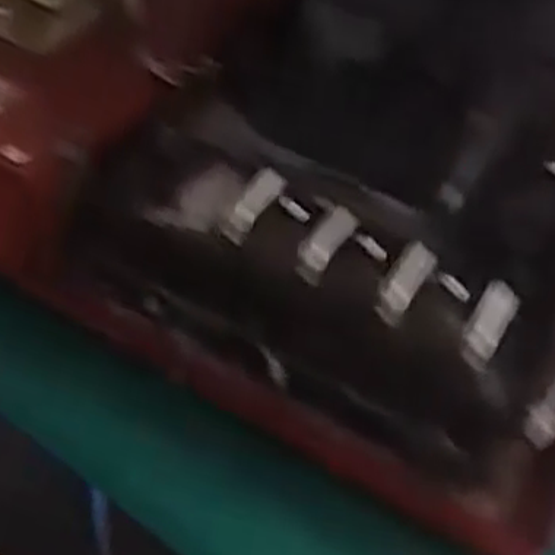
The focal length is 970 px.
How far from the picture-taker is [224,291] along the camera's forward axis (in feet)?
1.211

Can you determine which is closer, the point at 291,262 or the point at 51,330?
the point at 291,262

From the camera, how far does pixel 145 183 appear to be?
381mm

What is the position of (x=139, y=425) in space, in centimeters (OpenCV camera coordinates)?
(-5.6, 6.0, 39.0)

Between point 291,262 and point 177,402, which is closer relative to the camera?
point 291,262

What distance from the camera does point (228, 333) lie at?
0.380 meters

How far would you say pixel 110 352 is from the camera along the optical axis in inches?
15.91

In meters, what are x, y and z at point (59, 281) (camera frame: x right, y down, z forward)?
(-0.092, 0.002, 0.402)

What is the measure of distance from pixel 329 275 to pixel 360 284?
1.1 centimetres

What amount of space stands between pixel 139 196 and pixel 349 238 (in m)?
0.086

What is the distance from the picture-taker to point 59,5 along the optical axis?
0.407 m

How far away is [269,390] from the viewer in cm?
38.4

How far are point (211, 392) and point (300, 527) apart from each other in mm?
66

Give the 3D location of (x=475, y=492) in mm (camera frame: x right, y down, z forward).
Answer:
(72, 78, 360)

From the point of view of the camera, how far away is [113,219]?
37.6 centimetres

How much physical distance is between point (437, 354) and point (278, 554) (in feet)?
0.316

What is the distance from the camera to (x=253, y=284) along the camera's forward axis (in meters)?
0.360

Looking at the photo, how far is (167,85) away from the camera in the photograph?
416 mm

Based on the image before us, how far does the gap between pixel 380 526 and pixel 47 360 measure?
151 millimetres

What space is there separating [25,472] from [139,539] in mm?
54
